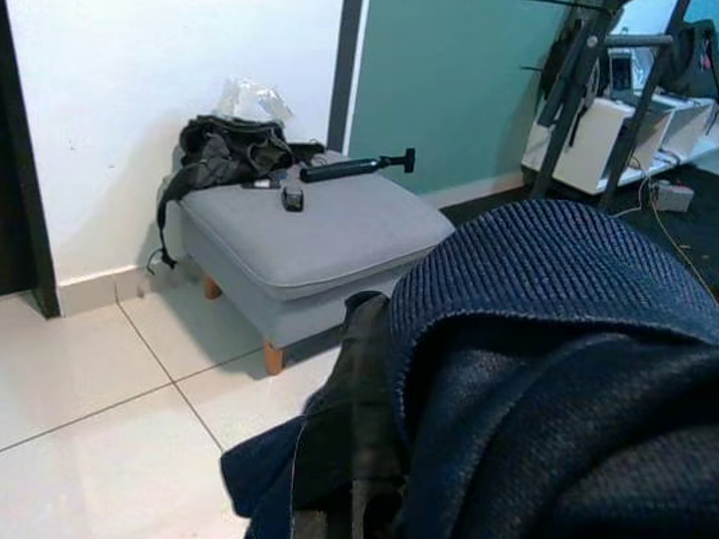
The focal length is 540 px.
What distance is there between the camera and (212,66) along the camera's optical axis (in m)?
1.166

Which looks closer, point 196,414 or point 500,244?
point 500,244

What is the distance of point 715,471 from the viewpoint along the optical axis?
0.069 metres

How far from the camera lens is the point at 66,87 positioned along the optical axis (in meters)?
1.010

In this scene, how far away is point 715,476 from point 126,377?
1.181m

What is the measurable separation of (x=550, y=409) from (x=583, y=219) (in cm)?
2.7

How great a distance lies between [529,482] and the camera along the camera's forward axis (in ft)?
0.238

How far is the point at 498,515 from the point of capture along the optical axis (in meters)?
0.073

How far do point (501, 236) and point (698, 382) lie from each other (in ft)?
0.105

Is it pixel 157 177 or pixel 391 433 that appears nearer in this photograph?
pixel 391 433

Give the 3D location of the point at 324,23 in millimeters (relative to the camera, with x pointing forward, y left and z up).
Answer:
(1288, 85, 591)

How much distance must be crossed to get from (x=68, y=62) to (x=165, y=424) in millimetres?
706

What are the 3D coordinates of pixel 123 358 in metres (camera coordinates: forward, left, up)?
(1.146, 0.503, -0.190)

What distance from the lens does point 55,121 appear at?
102.6 cm

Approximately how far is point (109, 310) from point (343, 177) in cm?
63.2

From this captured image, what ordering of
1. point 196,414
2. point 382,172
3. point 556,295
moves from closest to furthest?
point 556,295 < point 196,414 < point 382,172

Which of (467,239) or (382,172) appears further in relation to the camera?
(382,172)

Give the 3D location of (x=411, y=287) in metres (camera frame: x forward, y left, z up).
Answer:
(0.075, -0.007, -0.002)

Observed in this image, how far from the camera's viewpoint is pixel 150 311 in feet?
4.199

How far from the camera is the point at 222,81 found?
1198mm

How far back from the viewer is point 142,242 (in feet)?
4.149

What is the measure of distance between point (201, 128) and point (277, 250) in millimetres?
367

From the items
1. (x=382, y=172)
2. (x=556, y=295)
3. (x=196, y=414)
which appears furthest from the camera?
(x=382, y=172)
